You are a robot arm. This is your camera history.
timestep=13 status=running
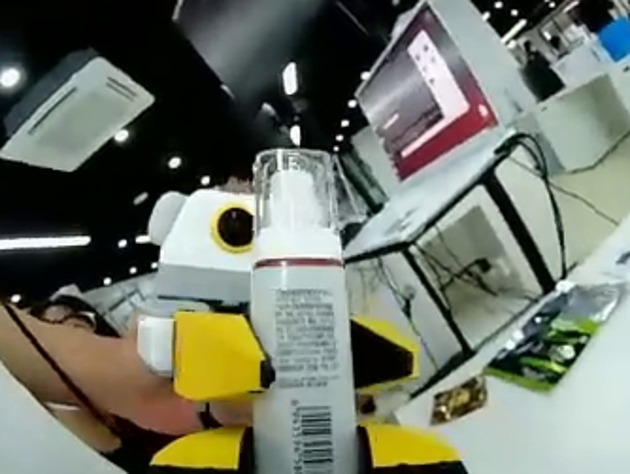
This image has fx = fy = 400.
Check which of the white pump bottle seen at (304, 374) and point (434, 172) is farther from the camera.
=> Point (434, 172).
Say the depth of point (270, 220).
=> ~0.12 metres.
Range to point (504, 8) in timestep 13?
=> ~4.41 metres.
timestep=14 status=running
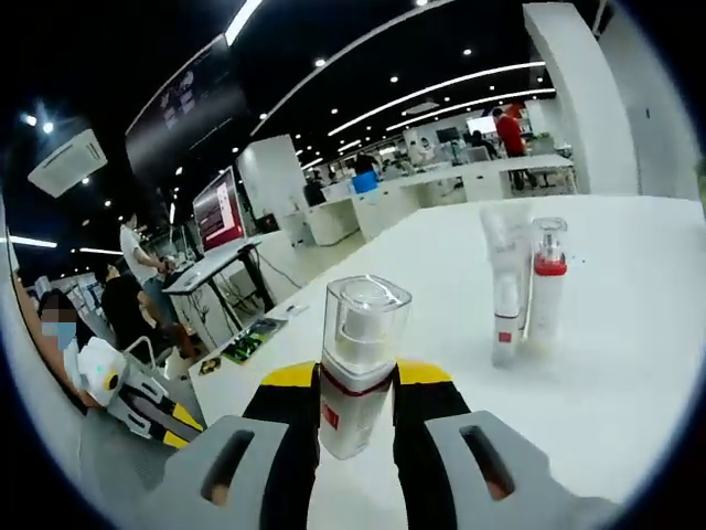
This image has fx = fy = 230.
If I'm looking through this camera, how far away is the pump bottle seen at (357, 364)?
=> ~0.09 metres.
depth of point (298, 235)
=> ~4.88 metres.
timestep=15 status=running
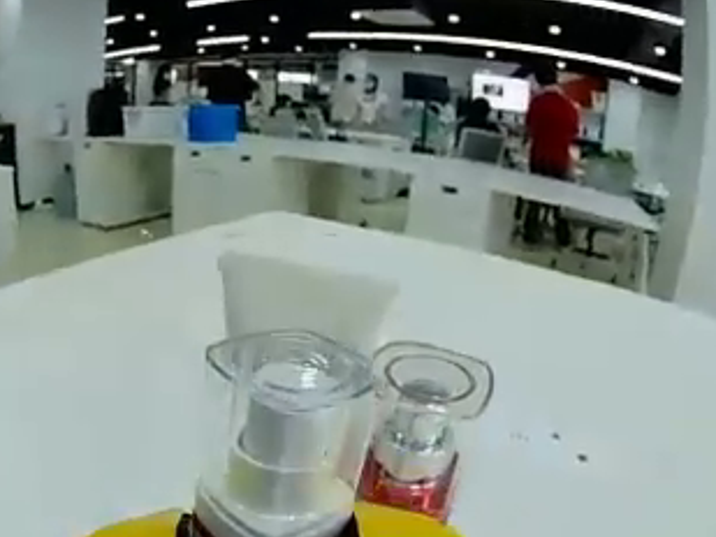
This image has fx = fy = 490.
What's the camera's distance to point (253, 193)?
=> ~2.80 metres.
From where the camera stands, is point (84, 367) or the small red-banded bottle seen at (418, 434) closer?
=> The small red-banded bottle seen at (418, 434).
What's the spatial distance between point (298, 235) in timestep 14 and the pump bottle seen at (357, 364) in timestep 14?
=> ~4.98 metres.
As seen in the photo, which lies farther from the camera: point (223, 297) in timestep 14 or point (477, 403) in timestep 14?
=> Point (223, 297) in timestep 14.
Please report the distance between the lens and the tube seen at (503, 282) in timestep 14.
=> ~0.21 metres.
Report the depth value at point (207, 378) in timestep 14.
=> ~0.38 metres.
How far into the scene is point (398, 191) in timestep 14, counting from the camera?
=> ~2.72 metres.
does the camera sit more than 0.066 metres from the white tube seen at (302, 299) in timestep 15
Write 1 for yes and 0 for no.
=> 1
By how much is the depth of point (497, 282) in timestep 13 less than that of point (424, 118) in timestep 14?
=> 3.04 metres.
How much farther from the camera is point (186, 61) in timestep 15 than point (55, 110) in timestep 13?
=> 3.26 metres.
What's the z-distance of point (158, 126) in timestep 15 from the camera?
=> ~3.26 metres.
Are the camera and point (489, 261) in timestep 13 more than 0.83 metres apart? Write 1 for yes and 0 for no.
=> 1
